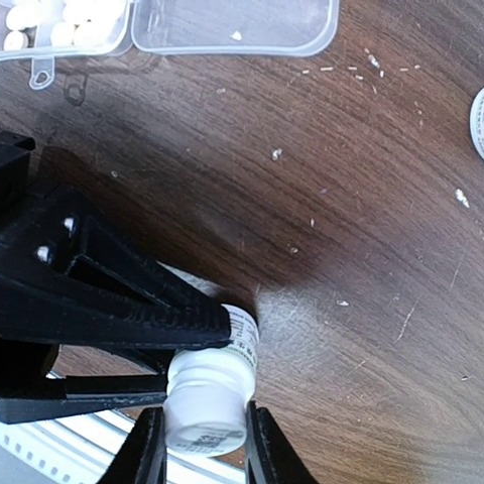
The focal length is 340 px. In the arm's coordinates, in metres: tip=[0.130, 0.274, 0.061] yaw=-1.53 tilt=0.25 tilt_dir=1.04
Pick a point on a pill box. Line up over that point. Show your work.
Pill box: pixel (268, 27)
Going straight down, the gripper lands at: (205, 422)
Offset right in the image ≈ 0.015 m
Offset up in the image ≈ 0.119 m
Image right, in the arm's axes = (cos(yaw), sin(yaw)) = (cos(-1.53), sin(-1.53)) = (0.041, -0.999)
Image up, in the arm's axes = (-sin(yaw), cos(yaw)) = (0.999, 0.041)
Move = offset right * image right + offset up * image up = 0.015 * (0.041, -0.999) + 0.119 * (0.999, 0.041) = (0.119, -0.010) m
New position = tip + move = (0.130, 0.274) + (0.119, -0.010) = (0.249, 0.264) m
Length of the move = sqrt(0.119^2 + (-0.010)^2) = 0.119 m
Lined up before the move (within 0.02 m)? 0.119 >= 0.02, so no
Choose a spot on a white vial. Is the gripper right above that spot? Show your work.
White vial: pixel (212, 382)
Going straight down, the gripper lands at: (205, 422)
Offset right in the image ≈ 0.001 m
Offset up in the image ≈ 0.011 m
Image right, in the arm's axes = (cos(yaw), sin(yaw)) = (cos(-1.53), sin(-1.53)) = (0.041, -0.999)
Image up, in the arm's axes = (-sin(yaw), cos(yaw)) = (0.999, 0.041)
Move = offset right * image right + offset up * image up = 0.001 * (0.041, -0.999) + 0.011 * (0.999, 0.041) = (0.011, -0.001) m
New position = tip + move = (0.130, 0.274) + (0.011, -0.001) = (0.141, 0.273) m
Length of the move = sqrt(0.011^2 + (-0.001)^2) = 0.011 m
Lined up (within 0.02 m)? 0.011 < 0.02, so yes
